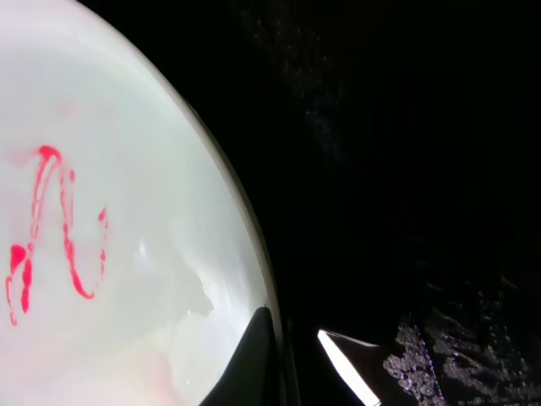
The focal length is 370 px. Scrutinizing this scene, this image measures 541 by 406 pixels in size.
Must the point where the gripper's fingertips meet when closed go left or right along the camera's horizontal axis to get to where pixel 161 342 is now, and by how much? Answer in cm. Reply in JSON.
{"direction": "left", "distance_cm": 3.3}

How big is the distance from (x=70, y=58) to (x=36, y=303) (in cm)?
8.3

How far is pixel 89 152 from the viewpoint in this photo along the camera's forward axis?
4.05 inches

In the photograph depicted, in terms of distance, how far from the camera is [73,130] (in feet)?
0.337

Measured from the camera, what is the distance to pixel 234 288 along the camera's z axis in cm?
10.1

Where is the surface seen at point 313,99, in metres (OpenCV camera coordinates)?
(0.011, -0.026, 0.091)

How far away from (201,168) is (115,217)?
3.2 centimetres

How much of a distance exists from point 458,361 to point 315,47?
87 mm

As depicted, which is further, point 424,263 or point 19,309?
point 19,309

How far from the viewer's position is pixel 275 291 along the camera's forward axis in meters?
0.101

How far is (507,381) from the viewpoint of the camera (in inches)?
3.59

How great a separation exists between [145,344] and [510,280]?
0.104 meters

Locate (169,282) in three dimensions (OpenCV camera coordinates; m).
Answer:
(-0.029, 0.023, 0.106)

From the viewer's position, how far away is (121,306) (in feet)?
0.375

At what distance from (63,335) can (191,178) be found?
3.07 inches

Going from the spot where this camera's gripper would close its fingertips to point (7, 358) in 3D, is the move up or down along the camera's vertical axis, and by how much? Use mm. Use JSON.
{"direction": "down", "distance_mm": 24}

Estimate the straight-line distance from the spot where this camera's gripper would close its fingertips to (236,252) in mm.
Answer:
23

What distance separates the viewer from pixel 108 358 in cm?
12.2

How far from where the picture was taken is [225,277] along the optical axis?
10.1 centimetres

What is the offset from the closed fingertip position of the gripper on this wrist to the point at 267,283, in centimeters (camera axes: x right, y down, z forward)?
(0.0, -1.3, 0.4)

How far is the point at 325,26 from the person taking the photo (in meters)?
0.087

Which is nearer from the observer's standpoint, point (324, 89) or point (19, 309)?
point (324, 89)

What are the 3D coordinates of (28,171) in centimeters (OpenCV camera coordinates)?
(-7.5, -1.0, 11.2)
